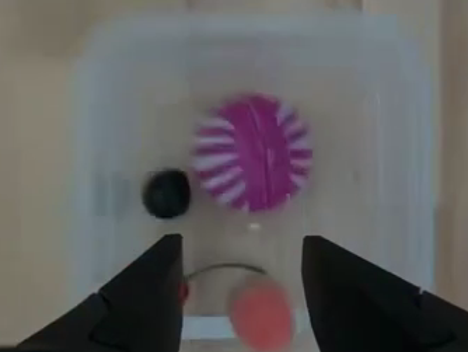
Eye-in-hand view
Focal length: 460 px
**Question:** How far does the red ball at [261, 314] sit from the gripper fingertips (centimeters)? Digits only.
**Answer:** 12.3

